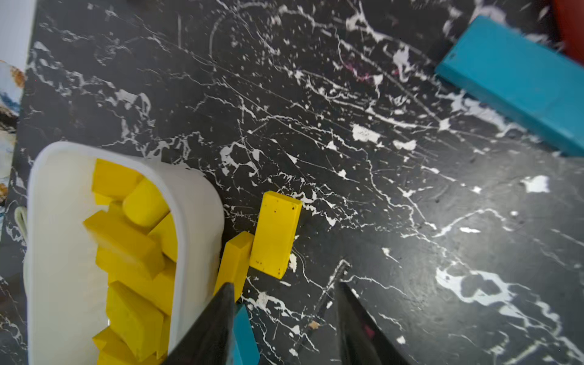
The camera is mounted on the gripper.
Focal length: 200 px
After going 50 mm forward, am I still short of the yellow building block at 280,208?
1: Yes
2: No
Answer: 1: Yes
How far left/right must the TCP travel to sit in line with the yellow building block at 280,208, in millimeters?
Answer: Left by 4 mm.
How far across, left or right, is the white bin at 65,283 from the jaws?
1: right by 209 mm
2: left by 209 mm
Answer: 2: left by 209 mm
By how much should the gripper move forward to bring its tips level with the white bin at 65,283?
1: 69 mm
2: 121 mm
Answer: 1: 69 mm
